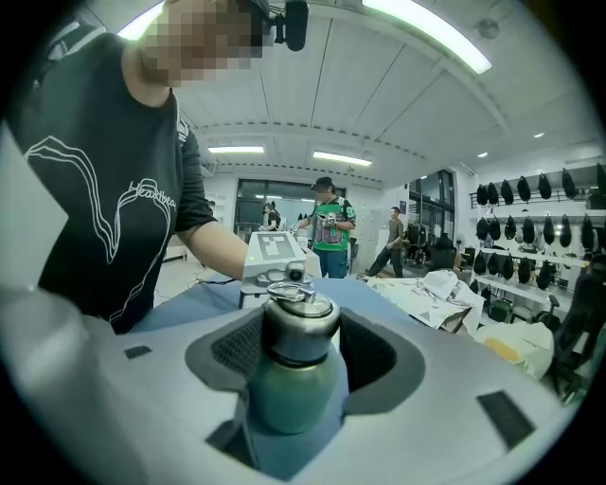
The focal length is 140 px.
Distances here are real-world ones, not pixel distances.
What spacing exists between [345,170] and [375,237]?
2067 mm

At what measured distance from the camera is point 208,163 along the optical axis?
357.0cm

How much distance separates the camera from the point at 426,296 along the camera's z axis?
0.69m

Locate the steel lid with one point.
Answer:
(300,323)

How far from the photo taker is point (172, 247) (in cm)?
280.0

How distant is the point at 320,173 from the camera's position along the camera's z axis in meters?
4.02

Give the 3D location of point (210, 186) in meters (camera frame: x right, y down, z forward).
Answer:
(-2.909, -1.724, 3.930)

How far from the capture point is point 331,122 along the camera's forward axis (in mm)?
1942

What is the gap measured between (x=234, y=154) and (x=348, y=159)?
2.85 m

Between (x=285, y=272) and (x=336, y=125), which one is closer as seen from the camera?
(x=285, y=272)

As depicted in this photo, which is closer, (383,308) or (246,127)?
(383,308)

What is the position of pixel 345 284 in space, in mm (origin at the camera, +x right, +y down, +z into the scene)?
(170, 176, 541)

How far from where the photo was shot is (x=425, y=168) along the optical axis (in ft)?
8.04

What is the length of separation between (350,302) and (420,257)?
534.9 centimetres

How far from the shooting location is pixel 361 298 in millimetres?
422

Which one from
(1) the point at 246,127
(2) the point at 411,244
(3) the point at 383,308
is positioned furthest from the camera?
(2) the point at 411,244

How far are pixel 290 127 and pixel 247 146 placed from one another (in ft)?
2.79

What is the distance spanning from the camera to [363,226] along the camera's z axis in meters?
3.67
